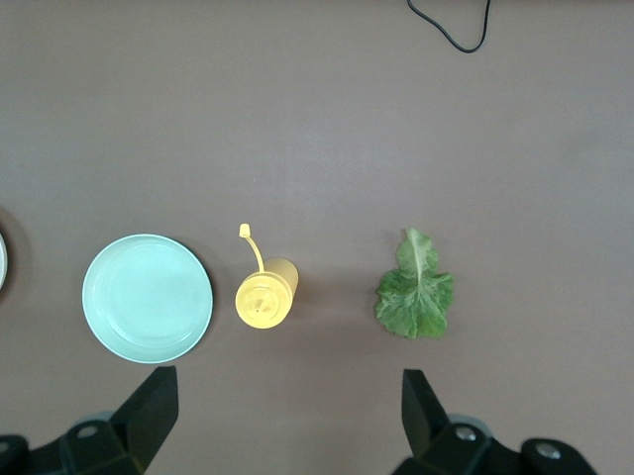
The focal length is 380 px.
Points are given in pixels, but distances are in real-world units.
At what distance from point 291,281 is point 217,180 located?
0.202m

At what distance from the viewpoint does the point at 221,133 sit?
0.580m

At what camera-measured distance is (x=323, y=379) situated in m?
0.604

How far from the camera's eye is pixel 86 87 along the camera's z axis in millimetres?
580

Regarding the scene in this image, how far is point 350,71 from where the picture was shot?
570 mm

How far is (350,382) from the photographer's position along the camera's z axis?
60.3 cm

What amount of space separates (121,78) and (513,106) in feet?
1.947

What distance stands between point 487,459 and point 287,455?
1.973 feet

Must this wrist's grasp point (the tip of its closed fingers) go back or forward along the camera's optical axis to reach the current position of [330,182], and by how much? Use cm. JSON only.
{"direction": "forward", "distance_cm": 41.8}

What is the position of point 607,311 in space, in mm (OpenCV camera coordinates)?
(447, 112, 587)

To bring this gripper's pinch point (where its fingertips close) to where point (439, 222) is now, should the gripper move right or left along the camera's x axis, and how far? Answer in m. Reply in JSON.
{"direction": "right", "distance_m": 0.194}

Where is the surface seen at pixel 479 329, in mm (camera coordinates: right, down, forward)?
(250, 140, 594)

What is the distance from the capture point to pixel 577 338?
591mm

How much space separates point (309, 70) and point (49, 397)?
0.663m

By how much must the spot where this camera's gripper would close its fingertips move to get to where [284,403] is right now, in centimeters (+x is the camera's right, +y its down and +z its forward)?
(-4.4, 20.2, 44.4)

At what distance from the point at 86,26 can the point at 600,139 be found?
79.2 cm

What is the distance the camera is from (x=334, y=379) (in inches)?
23.76

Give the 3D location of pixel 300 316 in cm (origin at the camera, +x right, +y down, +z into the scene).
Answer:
(-2.9, 12.0, 59.8)

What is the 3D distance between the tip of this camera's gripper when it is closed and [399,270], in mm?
446

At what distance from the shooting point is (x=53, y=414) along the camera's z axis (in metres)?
0.617

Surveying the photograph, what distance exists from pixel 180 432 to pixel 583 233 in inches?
27.84

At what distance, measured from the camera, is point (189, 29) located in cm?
57.0
